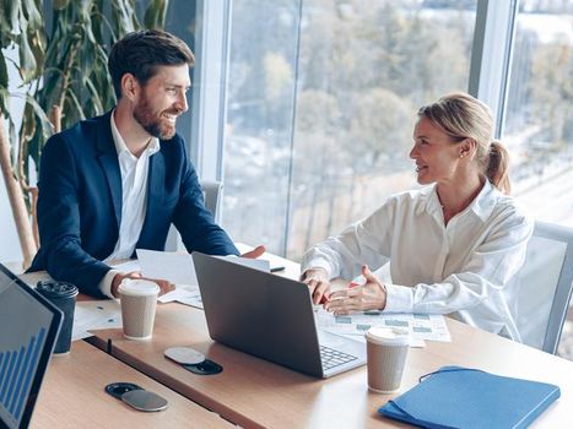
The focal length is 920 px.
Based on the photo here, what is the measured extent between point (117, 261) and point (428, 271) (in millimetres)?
803

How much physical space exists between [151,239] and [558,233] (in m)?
1.06

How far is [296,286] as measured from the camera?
5.04ft

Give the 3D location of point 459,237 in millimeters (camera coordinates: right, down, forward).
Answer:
(421, 56, 2313)

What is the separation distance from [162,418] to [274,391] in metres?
0.22

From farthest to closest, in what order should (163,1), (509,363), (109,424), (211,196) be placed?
(163,1) > (211,196) > (509,363) > (109,424)

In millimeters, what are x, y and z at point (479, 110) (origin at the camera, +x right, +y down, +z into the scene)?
(470, -256, 2325)

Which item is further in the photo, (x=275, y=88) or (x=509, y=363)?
(x=275, y=88)

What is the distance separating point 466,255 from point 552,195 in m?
0.98

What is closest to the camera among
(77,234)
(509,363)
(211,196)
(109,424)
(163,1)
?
(109,424)

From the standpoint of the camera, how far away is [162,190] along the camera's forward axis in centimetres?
253

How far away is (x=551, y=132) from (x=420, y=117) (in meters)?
0.88

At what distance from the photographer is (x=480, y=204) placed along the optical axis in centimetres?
229

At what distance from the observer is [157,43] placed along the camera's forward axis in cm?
245

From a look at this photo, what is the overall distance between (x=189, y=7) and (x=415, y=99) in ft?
3.61

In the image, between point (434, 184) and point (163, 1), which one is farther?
point (163, 1)

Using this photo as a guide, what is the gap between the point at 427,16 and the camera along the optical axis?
3.27 m

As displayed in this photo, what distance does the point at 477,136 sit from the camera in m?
2.30

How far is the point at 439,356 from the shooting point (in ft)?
5.93

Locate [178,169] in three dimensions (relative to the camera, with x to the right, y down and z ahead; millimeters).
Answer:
(-304, -126, 2552)

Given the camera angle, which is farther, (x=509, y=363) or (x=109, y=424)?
(x=509, y=363)

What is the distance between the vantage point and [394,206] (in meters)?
2.47

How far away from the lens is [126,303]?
1775 mm
